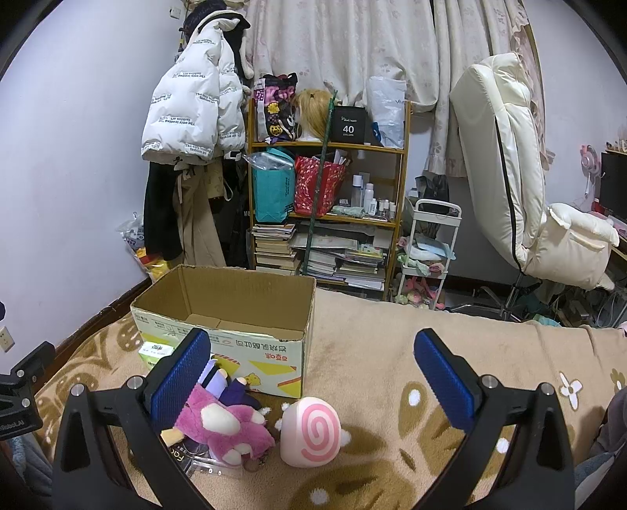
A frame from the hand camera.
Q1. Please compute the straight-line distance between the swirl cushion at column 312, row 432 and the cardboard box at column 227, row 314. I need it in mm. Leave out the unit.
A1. 272

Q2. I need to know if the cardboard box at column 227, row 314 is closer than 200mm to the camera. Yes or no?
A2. no

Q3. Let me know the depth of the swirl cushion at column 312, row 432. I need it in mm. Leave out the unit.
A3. 200

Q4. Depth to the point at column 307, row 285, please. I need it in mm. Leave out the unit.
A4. 372

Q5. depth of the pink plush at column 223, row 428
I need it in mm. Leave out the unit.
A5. 193

